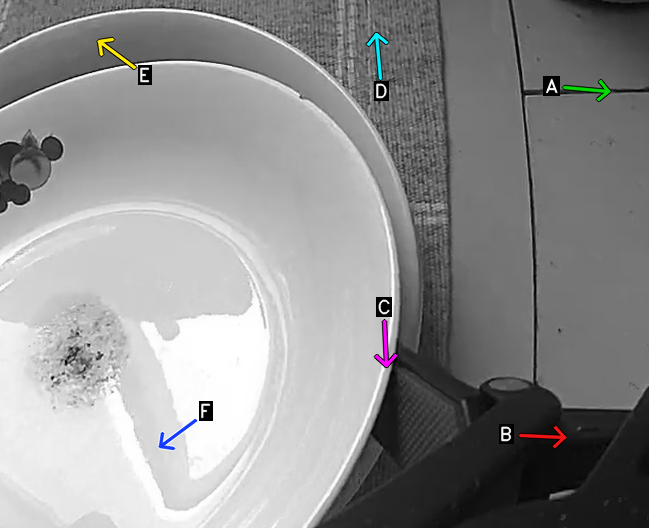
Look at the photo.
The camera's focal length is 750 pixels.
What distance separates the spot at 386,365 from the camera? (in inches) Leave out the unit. 5
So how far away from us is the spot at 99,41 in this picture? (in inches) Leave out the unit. 8
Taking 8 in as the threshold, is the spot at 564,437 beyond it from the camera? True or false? false
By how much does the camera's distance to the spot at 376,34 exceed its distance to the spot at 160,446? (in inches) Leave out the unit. 3
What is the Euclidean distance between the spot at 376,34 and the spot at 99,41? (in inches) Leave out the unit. 4
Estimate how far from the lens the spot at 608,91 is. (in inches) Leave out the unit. 9
